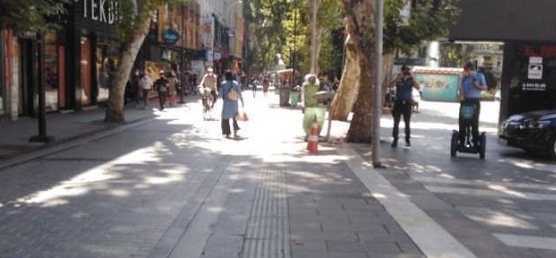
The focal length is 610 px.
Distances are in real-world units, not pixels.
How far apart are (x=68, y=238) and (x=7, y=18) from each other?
4.73 meters

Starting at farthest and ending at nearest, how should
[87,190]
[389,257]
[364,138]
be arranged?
[364,138]
[87,190]
[389,257]

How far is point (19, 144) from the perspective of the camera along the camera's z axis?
12.5 meters

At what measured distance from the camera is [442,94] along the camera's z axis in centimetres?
4520

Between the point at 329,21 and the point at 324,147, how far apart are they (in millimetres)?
18426

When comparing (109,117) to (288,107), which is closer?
(109,117)

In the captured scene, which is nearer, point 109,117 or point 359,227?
point 359,227

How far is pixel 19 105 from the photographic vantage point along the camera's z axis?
18958 millimetres

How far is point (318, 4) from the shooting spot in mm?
31922

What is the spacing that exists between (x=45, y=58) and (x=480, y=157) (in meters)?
14.8

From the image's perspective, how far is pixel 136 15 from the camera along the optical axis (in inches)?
697

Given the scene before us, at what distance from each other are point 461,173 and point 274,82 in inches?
2558

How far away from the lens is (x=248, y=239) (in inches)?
232

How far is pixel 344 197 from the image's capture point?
26.3 ft

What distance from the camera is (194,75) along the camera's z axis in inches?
1762

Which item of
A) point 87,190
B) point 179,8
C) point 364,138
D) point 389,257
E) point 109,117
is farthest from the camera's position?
point 179,8

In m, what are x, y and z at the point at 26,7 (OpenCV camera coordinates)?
(-3.81, -1.83, 9.32)

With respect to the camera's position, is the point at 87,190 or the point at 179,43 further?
the point at 179,43

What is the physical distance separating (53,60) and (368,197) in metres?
16.5

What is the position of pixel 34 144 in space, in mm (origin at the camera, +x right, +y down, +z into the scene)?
(-4980, 318, 12576)

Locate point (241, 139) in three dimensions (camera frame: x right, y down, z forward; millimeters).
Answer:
(-896, 248, 14941)

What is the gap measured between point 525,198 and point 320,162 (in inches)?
150

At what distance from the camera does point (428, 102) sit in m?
43.0
